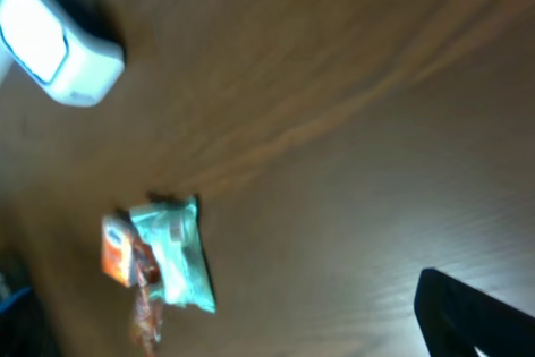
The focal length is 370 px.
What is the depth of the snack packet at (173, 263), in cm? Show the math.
Real span ≈ 11.9 cm
Edges: (162, 203), (181, 306)
Span in the image = sqrt((181 - 162)^2 + (306 - 203)^2) = 105 px
Distance = focal length * real span / span in the image = 370 * 11.9 / 105 = 41.9 cm
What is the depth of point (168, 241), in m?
0.39
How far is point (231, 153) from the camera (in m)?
0.37
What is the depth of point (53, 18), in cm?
37.5
